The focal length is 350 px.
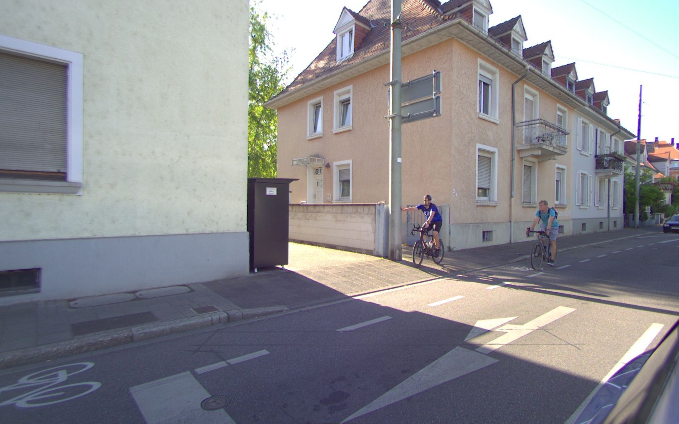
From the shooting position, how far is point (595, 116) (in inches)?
892

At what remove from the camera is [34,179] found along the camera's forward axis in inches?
196

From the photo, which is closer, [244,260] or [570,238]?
[244,260]

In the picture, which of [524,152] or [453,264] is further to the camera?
[524,152]

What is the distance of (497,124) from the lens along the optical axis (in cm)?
1405

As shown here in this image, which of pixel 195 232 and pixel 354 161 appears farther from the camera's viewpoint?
pixel 354 161

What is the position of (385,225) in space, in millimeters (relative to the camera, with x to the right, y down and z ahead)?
(1416, 466, 9887)

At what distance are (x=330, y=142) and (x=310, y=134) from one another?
5.52 feet

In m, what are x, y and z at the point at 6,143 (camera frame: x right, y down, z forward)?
(-4.67, -0.88, 5.00)

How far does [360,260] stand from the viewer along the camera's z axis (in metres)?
8.99

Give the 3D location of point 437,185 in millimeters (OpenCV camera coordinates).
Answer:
(3679, -765, 12583)

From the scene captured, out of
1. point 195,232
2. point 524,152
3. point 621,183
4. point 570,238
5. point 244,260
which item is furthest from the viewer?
point 621,183

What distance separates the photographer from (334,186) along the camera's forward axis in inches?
667

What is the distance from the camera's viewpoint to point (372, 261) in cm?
898

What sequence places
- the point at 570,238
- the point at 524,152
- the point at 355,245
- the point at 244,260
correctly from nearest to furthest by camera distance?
the point at 244,260, the point at 355,245, the point at 524,152, the point at 570,238

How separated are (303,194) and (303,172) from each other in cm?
114

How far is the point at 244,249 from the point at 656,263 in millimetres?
11513

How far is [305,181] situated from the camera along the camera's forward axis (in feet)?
61.6

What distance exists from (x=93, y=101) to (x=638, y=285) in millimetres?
10574

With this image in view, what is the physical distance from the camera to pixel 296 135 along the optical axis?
19.4 meters

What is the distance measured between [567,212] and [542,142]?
278 inches

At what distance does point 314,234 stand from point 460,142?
605 centimetres

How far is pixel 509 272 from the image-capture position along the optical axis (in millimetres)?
8599
